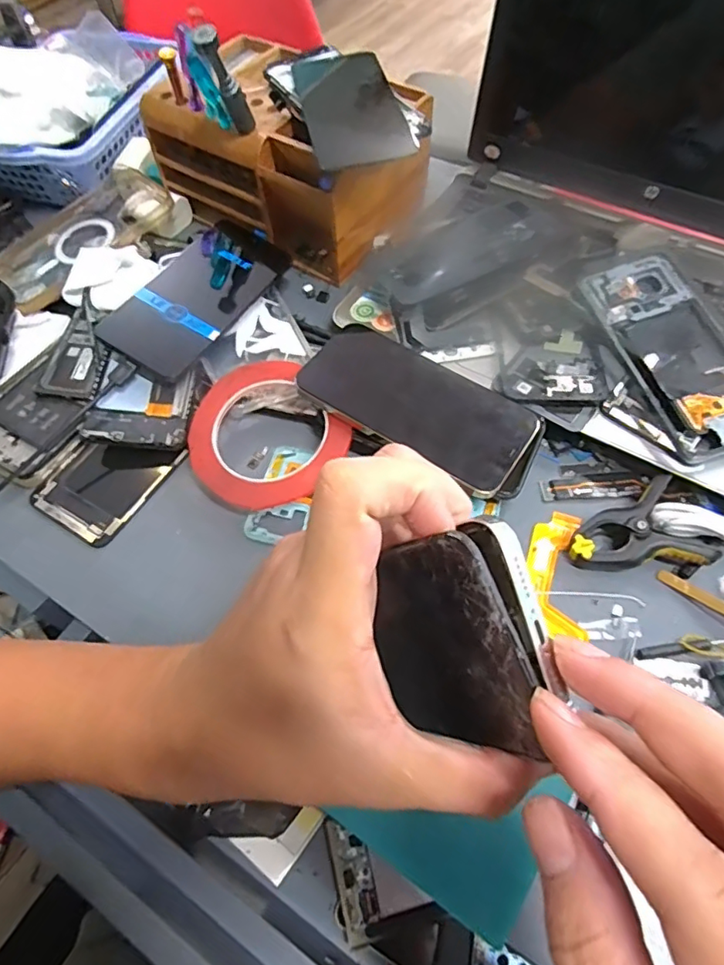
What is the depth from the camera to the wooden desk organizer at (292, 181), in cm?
49.5
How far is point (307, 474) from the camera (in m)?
0.38
